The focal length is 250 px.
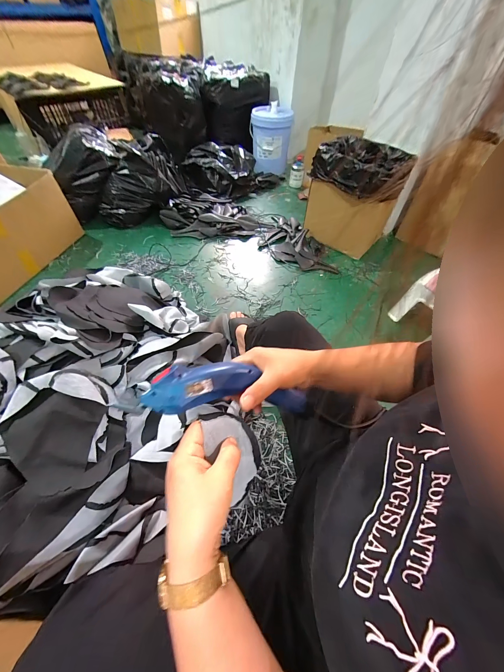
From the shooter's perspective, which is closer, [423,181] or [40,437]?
[40,437]

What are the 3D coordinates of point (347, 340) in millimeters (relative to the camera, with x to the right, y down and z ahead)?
(387, 17, 1024)

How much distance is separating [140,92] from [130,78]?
1.040 ft

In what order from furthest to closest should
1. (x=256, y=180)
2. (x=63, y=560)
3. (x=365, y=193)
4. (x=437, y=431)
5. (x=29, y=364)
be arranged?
(x=256, y=180) > (x=365, y=193) > (x=29, y=364) > (x=63, y=560) > (x=437, y=431)

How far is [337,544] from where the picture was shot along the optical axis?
214 millimetres

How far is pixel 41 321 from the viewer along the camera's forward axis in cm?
68.1

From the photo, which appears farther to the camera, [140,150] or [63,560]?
[140,150]

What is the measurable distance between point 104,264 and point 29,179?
0.49 metres

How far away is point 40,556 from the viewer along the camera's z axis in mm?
493

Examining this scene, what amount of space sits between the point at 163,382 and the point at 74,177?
4.930 ft

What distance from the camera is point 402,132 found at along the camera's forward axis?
1.19 meters

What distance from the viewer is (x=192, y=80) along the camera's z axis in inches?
58.80

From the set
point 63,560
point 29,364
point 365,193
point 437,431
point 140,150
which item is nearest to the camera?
point 437,431

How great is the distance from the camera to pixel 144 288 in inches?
39.22

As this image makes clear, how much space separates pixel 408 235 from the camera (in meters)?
1.30

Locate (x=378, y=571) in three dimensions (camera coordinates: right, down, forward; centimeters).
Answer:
(9.0, 16.7, 17.8)

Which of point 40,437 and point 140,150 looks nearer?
point 40,437

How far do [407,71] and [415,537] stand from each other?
5.001ft

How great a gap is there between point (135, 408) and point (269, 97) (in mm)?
2310

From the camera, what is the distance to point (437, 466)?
0.689 ft

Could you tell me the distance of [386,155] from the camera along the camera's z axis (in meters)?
1.18

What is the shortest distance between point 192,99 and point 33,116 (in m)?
1.21

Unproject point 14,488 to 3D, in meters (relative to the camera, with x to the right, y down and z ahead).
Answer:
(-0.508, 0.326, 0.537)
